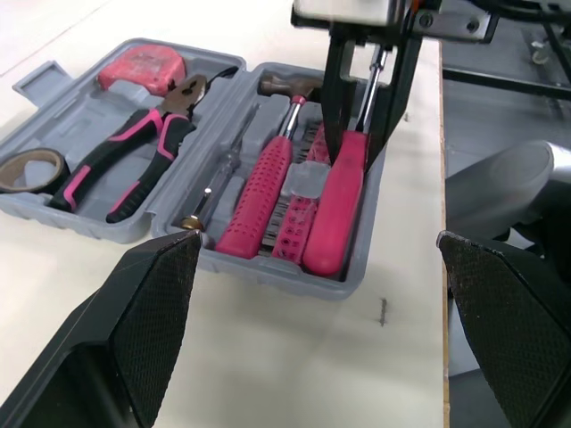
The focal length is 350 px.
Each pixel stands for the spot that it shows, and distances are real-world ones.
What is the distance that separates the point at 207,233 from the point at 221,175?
4.6 cm

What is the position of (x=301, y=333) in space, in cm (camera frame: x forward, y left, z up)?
(17.5, -0.7, -6.1)

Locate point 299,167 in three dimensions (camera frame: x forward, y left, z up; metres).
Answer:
(0.230, -0.008, 0.030)

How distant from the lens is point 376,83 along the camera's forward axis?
8.30 inches

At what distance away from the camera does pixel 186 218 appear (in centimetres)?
20.1

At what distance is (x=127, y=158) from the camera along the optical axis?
9.35 inches

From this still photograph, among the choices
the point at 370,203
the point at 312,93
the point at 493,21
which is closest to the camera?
the point at 493,21

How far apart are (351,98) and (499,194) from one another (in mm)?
248

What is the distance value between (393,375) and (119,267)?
0.145 m

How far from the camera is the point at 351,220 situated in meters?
0.200

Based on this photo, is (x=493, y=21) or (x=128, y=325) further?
(x=493, y=21)

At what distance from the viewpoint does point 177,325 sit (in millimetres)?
83

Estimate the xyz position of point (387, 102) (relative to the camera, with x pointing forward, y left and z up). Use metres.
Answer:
(0.197, -0.057, 0.062)

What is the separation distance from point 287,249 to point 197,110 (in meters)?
0.142

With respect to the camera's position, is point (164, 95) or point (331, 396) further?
point (164, 95)

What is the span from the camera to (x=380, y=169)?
229 mm

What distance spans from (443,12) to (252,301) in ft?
0.545

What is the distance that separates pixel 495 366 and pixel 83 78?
0.324m

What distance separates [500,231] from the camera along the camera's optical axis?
378 mm

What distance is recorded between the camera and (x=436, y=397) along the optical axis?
163mm

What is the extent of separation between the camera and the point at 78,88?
27.4 centimetres

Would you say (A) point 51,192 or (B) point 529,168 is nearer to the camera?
(A) point 51,192

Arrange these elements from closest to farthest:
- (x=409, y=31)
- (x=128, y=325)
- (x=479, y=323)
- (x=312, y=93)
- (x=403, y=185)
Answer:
(x=128, y=325) < (x=479, y=323) < (x=409, y=31) < (x=403, y=185) < (x=312, y=93)
